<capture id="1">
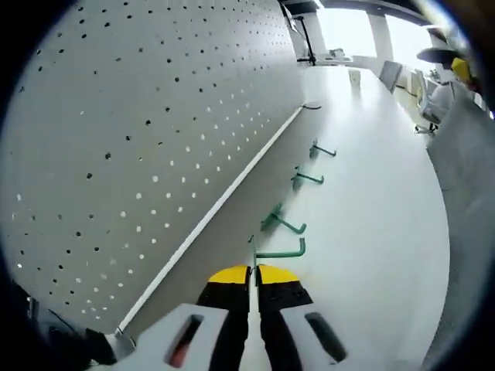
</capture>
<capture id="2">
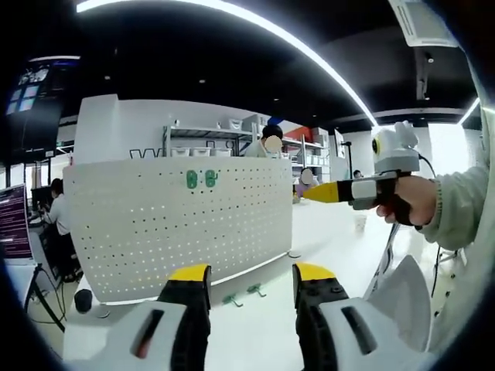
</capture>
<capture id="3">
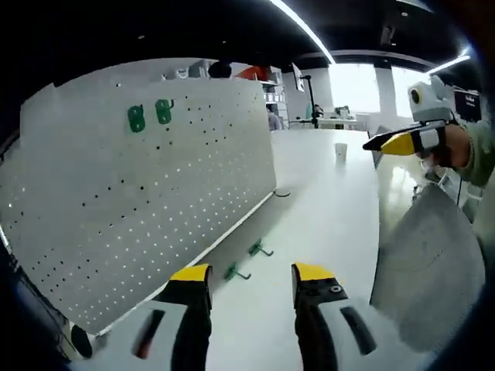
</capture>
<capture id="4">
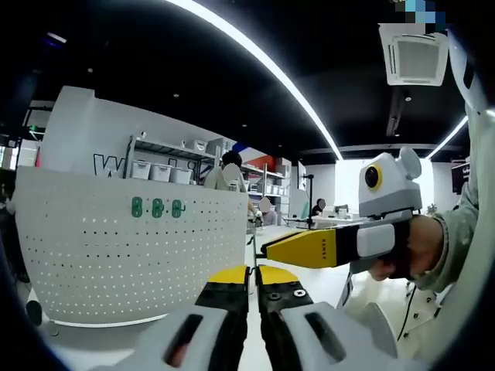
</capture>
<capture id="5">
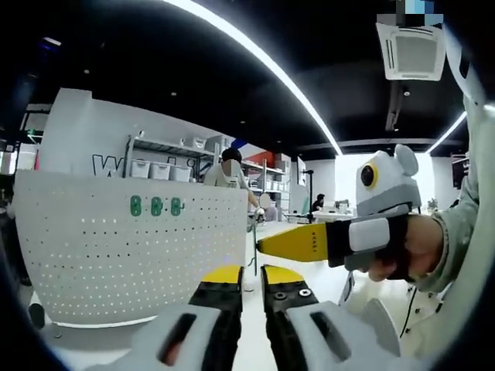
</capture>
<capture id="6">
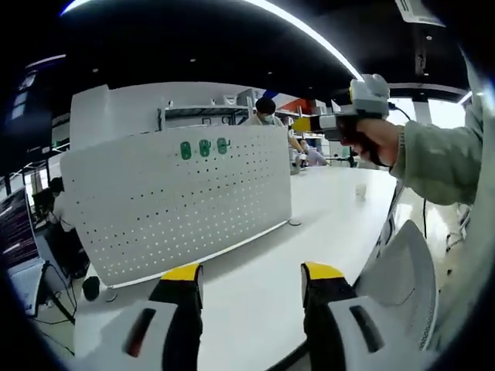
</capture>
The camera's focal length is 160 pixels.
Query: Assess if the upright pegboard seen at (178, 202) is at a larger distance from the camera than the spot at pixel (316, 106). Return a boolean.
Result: False
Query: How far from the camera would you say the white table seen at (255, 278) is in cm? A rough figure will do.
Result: About 36 cm from the camera.
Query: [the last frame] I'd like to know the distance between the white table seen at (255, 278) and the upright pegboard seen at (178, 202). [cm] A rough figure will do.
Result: roughly 27 cm
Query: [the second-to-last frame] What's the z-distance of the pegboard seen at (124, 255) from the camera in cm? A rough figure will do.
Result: 25 cm, roughly.
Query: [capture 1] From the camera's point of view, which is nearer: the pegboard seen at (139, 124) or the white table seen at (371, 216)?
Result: It looks like the pegboard is nearer.
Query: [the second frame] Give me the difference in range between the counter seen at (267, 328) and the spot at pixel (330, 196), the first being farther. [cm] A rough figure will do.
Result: 7 cm farther.
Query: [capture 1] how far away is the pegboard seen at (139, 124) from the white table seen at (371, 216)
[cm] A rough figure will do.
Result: Just about 27 cm.
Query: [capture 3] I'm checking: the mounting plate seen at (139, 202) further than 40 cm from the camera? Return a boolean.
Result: False
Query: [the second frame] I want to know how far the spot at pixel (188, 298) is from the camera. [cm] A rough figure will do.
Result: It's 6 cm away.
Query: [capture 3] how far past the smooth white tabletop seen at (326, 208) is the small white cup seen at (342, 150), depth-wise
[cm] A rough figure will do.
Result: Approximately 29 cm.
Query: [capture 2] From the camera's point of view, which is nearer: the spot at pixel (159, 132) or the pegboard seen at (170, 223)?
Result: The pegboard seen at (170, 223) is closest.
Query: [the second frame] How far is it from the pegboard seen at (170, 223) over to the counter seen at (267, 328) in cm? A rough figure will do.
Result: roughly 33 cm
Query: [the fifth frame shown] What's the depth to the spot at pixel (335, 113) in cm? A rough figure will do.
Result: Estimated at 300 cm.
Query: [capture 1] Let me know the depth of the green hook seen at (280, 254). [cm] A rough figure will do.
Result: It's about 17 cm away.
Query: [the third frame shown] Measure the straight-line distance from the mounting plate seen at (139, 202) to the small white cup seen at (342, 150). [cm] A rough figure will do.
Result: 83 cm or so.
